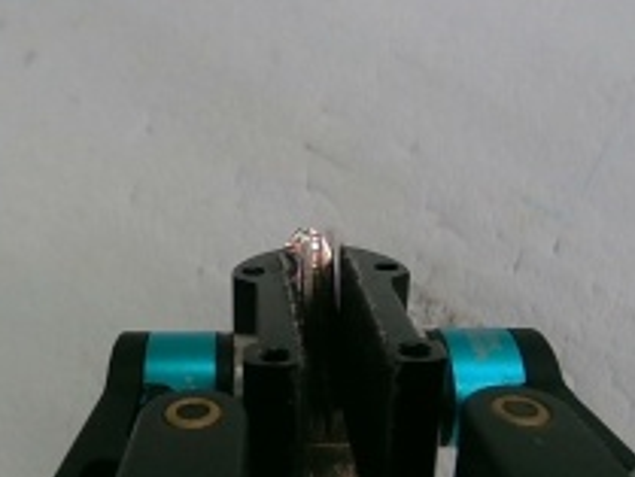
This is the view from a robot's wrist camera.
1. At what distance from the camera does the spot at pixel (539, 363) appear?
8.8 cm
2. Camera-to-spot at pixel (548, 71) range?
17.7 cm
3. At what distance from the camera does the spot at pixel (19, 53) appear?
18.5 cm
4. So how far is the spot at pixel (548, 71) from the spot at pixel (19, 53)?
14.4 cm
